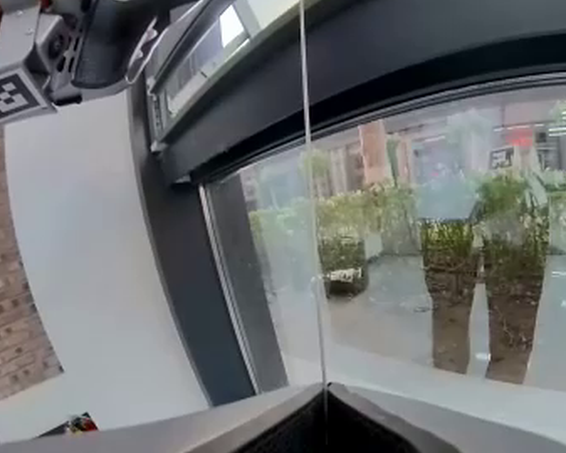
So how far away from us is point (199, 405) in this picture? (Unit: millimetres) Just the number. 523
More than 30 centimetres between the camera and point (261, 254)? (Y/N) Y
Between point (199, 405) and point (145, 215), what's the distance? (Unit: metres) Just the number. 0.449
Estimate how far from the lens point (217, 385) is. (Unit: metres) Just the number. 0.531
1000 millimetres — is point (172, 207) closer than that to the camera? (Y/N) Y
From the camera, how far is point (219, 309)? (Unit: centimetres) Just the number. 55.5
